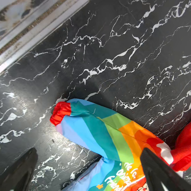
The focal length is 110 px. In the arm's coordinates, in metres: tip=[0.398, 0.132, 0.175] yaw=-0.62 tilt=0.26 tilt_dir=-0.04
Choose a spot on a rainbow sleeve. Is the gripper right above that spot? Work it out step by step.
Rainbow sleeve: pixel (89, 125)
Spot straight below the gripper: (74, 93)
Offset right in the image ≈ 0.022 m
Offset up in the image ≈ -0.050 m
Image right, in the arm's axes = (cos(yaw), sin(yaw)) = (cos(-0.62), sin(-0.62)) = (0.814, -0.581)
Image up, in the arm's axes = (-sin(yaw), cos(yaw)) = (0.581, 0.814)
Move = offset right × image right + offset up × image up = 0.022 × (0.814, -0.581) + (-0.050) × (0.581, 0.814) = (-0.011, -0.053) m
New position = tip + move = (0.398, 0.132) + (-0.011, -0.053) = (0.387, 0.079) m
Length of the move = √((-0.011)² + (-0.053)²) = 0.054 m
Lined up (within 0.02 m)? 0.054 ≥ 0.02, so no
